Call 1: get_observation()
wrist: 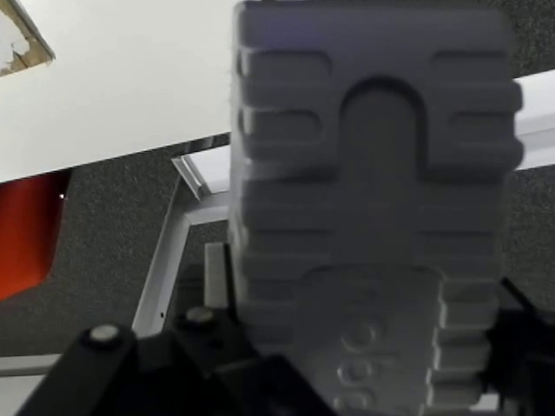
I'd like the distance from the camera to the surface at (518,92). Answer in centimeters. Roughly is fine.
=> About 12 centimeters
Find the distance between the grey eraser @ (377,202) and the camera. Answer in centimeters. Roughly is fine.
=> About 13 centimeters
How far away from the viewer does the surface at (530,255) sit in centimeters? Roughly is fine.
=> About 181 centimeters
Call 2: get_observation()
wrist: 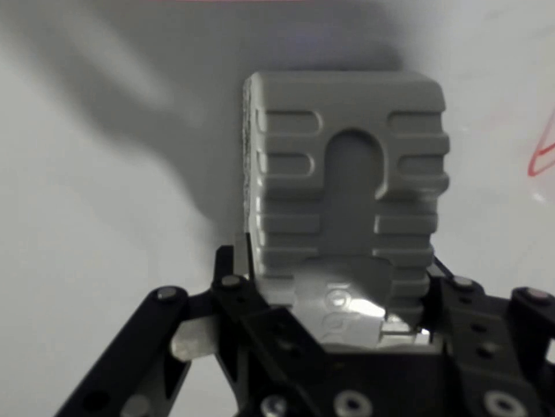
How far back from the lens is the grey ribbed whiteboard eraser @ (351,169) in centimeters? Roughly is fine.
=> About 11 centimeters
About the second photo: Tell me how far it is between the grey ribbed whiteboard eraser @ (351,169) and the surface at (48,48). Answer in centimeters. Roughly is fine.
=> About 10 centimeters
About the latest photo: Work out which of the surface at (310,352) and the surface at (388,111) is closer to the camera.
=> The surface at (310,352)
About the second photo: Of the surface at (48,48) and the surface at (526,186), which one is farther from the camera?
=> The surface at (526,186)
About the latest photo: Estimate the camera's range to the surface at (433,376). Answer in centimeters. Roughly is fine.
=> About 9 centimeters
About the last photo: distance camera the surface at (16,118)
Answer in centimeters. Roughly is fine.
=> About 13 centimeters
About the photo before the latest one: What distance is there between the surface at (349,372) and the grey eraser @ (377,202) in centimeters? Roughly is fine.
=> About 4 centimeters
